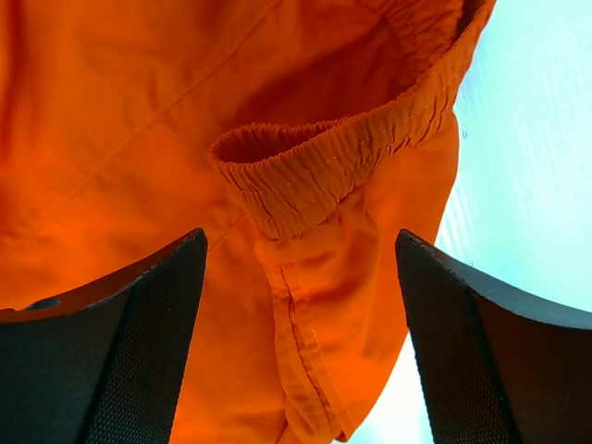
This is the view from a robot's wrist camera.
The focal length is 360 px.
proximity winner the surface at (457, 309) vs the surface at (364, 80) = the surface at (457, 309)
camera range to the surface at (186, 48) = 7.7 inches
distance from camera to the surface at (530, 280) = 9.3 inches
